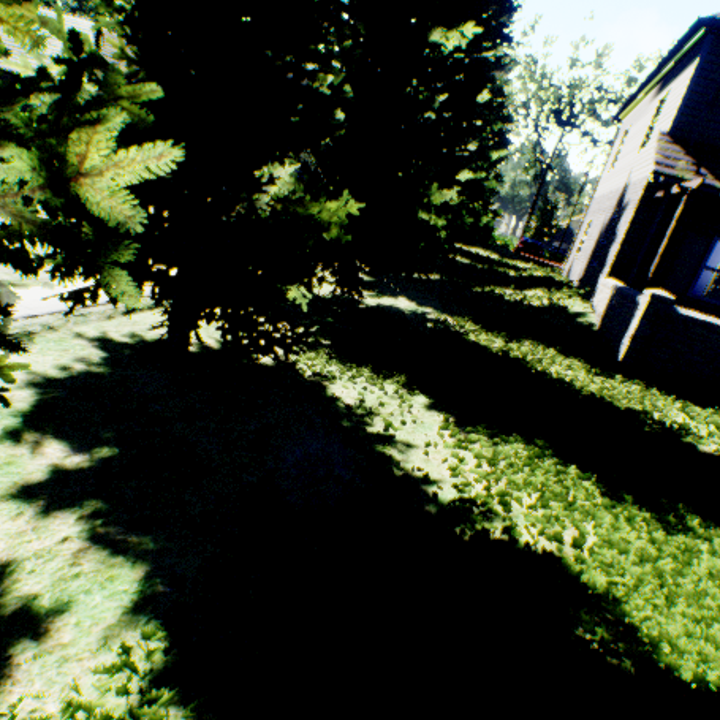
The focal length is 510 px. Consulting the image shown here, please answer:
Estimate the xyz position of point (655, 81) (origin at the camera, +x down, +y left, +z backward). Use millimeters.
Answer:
(-8712, -9316, -15832)

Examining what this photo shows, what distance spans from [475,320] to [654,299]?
13.3ft

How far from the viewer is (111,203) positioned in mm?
2142

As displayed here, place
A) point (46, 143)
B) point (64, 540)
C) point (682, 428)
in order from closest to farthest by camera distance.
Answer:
point (46, 143)
point (64, 540)
point (682, 428)

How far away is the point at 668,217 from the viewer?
42.5 feet

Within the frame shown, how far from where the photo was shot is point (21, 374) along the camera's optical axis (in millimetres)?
5558

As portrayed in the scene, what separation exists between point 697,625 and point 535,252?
3459cm

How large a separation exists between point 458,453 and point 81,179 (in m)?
4.45

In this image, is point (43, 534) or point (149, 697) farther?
point (43, 534)

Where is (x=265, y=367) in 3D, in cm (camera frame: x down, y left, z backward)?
(13, 137, -747)

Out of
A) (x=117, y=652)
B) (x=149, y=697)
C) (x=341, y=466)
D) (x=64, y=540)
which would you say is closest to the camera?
(x=149, y=697)

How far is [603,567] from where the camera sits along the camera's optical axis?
3.84 meters

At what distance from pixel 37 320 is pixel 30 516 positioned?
12.8ft

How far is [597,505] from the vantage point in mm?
4774

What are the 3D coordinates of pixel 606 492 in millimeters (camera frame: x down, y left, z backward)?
(1359, -2527, -5046)

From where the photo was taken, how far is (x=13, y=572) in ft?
10.6

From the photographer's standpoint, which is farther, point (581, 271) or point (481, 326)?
point (581, 271)

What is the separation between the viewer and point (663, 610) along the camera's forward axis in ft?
11.1

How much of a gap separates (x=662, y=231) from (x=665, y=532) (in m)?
11.1

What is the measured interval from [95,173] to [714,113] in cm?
1494

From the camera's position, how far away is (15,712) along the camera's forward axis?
242 centimetres

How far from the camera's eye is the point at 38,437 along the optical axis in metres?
4.60

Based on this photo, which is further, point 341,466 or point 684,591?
point 341,466
